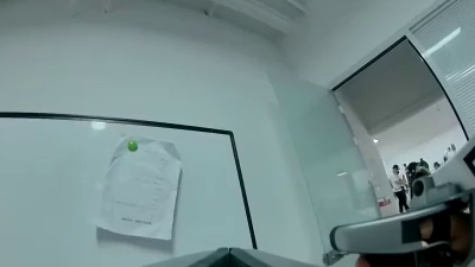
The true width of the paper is 0.216 m.
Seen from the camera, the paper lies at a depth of 0.470 m.
